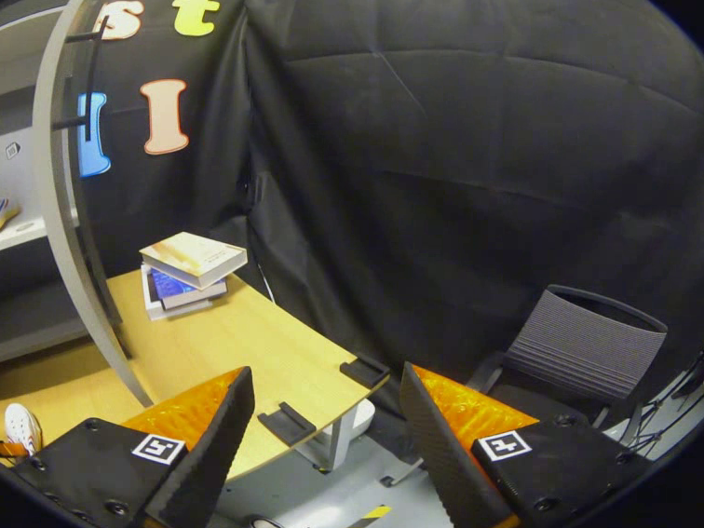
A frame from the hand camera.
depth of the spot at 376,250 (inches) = 33
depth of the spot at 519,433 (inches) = 3
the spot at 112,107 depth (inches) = 21
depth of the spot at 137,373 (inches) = 18
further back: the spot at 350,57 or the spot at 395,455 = spot at 395,455
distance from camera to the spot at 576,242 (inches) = 22
